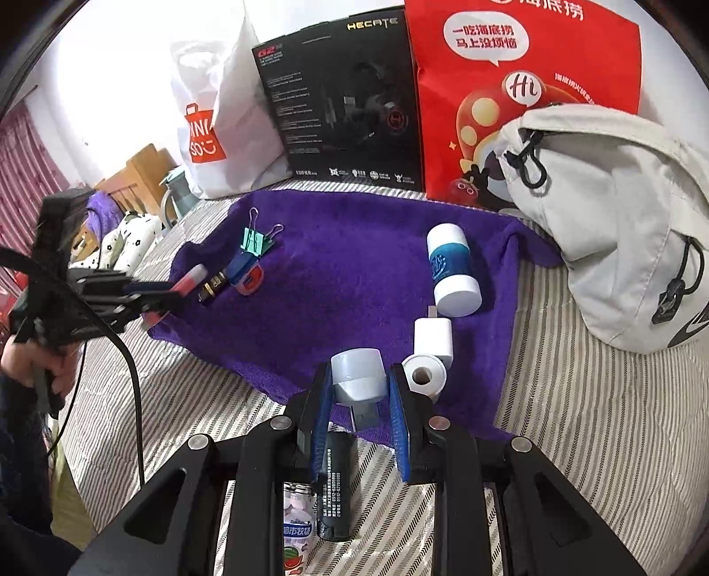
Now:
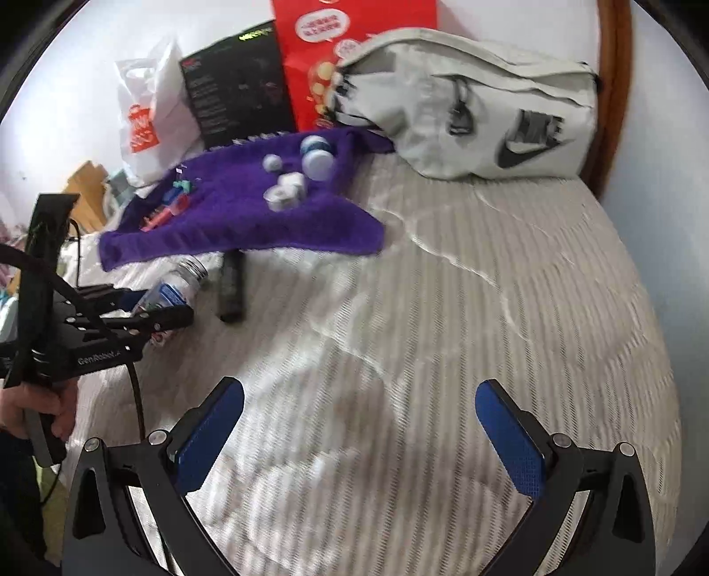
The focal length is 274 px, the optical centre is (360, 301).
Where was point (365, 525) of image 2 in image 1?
out of view
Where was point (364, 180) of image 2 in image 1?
[523, 329]
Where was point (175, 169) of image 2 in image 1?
[247, 205]
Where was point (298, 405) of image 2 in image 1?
out of view
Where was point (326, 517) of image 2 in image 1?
out of view
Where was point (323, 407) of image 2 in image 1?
out of view
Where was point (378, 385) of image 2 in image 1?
out of view
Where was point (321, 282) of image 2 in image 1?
hidden
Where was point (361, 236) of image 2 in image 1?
hidden
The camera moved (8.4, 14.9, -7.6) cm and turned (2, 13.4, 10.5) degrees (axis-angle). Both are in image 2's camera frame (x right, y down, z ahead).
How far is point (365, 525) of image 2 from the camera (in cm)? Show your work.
Same point in image 1: out of view, so can't triangulate
Depth by eye: about 10.9 cm
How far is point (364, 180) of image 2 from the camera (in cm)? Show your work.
Same point in image 1: (523, 329)
Lens distortion: too large to triangulate
Depth by eye: about 29.5 cm
